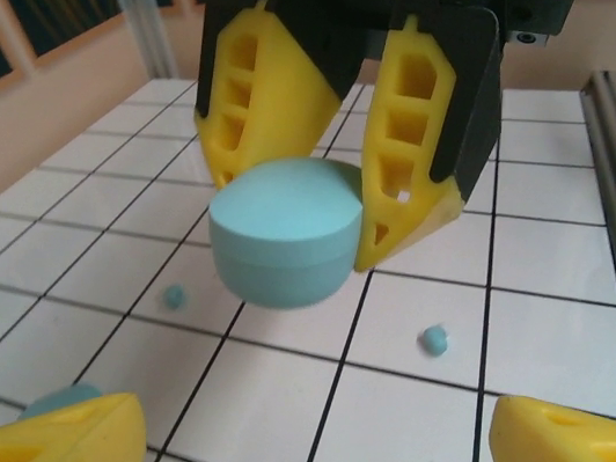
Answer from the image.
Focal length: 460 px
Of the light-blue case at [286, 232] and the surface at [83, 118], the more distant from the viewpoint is the surface at [83, 118].
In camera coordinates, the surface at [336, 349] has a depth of 352 mm.
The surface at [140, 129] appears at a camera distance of 693 mm.
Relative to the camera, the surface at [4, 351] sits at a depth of 389 mm.
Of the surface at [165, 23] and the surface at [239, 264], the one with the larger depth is the surface at [165, 23].
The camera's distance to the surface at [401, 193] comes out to 125 mm.
